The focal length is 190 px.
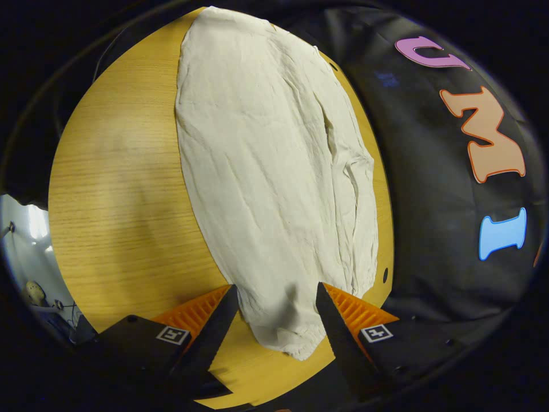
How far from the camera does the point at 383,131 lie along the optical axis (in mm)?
606

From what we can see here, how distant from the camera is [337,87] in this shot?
0.296m

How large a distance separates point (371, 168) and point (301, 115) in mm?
215

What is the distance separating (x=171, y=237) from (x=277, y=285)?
99 millimetres

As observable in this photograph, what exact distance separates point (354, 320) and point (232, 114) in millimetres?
192

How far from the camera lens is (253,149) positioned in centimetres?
14.9

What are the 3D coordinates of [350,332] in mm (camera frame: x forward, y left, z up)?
(64, -38, -70)

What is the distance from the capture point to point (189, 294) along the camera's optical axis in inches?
4.08

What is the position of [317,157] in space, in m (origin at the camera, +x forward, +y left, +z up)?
(0.206, -0.051, 0.066)

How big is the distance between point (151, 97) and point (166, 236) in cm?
12.0

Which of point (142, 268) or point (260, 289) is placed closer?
point (142, 268)

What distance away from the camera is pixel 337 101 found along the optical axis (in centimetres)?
27.4

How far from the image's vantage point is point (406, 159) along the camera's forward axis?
22.45 inches

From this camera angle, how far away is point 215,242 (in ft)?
0.411

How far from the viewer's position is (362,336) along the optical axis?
0.055 meters

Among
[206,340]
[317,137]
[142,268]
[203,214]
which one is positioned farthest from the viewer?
[317,137]

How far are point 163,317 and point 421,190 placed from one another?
0.806 metres

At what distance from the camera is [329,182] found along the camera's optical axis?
0.688 feet

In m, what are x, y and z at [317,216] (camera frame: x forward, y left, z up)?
(0.185, -0.044, -0.012)

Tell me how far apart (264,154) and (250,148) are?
0.014m

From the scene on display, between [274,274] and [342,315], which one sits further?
[274,274]

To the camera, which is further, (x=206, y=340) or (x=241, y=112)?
(x=241, y=112)

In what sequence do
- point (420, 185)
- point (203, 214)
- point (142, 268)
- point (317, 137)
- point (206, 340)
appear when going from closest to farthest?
point (206, 340), point (142, 268), point (203, 214), point (317, 137), point (420, 185)
